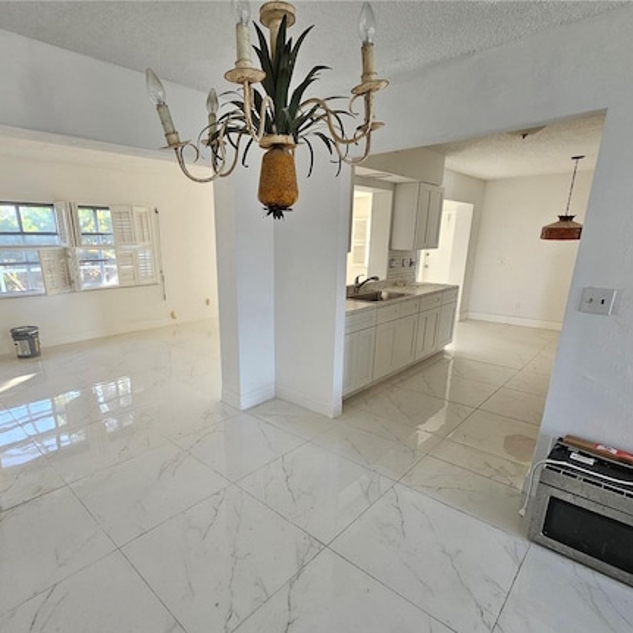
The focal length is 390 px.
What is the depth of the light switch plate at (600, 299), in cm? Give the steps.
Endpoints: (579, 301), (616, 301)
Real size ≈ 17.8 cm
Size in the image = 616 - 579 = 37 px
Distance from the camera = focal length * real size / size in the image = 390 * 17.8 / 37 = 187.6 cm
